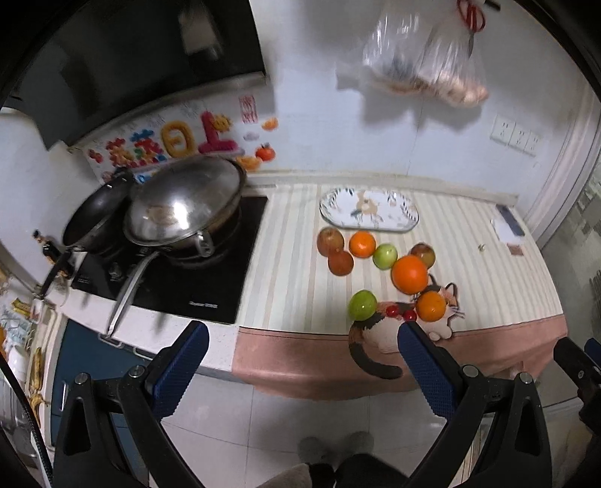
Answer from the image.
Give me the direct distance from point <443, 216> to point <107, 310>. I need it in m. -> 1.031 meters
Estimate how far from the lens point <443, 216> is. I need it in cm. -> 61.0 centimeters
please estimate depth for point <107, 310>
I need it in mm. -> 462 millimeters
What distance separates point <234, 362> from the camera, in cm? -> 40.0 centimeters
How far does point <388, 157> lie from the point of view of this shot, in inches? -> 24.3 inches
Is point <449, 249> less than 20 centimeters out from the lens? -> no
